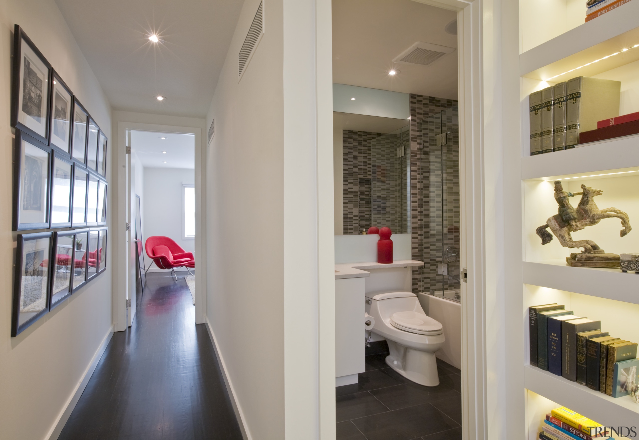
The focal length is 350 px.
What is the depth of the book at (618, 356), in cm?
122.3
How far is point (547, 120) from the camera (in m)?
1.442
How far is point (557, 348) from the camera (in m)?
1.400
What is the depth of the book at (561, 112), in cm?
140.6
